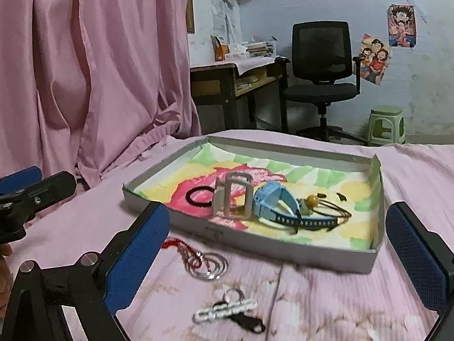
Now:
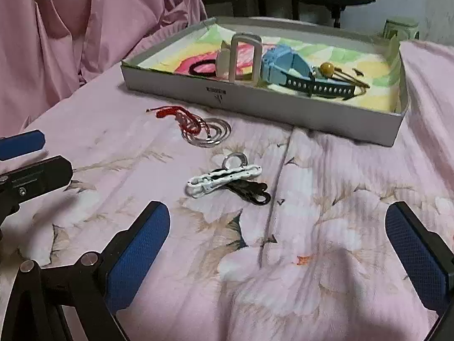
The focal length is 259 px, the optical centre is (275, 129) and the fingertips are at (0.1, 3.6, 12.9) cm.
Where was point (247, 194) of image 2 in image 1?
[245, 326]
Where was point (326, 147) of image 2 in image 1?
[311, 282]
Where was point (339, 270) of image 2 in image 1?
out of view
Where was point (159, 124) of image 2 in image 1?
[164, 255]
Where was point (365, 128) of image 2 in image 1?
[345, 262]
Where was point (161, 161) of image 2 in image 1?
[170, 294]
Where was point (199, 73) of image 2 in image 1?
[195, 202]
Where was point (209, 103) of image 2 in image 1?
[207, 236]
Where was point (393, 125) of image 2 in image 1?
[370, 259]
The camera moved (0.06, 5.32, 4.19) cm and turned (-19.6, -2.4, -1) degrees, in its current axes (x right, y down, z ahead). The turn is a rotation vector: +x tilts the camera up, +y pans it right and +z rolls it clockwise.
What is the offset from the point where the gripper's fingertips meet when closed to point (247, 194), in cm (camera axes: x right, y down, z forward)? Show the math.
Match in image 1: (245, 326)
Lens distortion: too large to triangulate
Depth by eye ≈ 17.9 cm
Right of the camera = (x - centre x) · depth / focal length = (247 - 275) · 17.9 / 259 = -1.9 cm
Down from the camera = (y - centre y) · depth / focal length = (194 - 129) · 17.9 / 259 = 4.5 cm
Offset = (right, down, depth) - fingertips = (-1.9, 4.5, 17.9) - (0.1, 3.6, 12.9) = (-2.0, 0.9, 5.0) cm
Would closing now pinch that exact spot? no
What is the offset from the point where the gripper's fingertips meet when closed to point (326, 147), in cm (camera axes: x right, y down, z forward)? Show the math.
Match in image 1: (311, 282)
Lens distortion: too large to triangulate
Depth by eye ≈ 21.4 cm
Right of the camera = (x - centre x) · depth / focal length = (326 - 275) · 21.4 / 259 = 4.2 cm
Down from the camera = (y - centre y) · depth / focal length = (147 - 129) · 21.4 / 259 = 1.5 cm
Offset = (right, down, depth) - fingertips = (4.2, 1.5, 21.4) - (0.1, 3.6, 12.9) = (4.1, -2.1, 8.5) cm
Would closing now pinch that exact spot? no
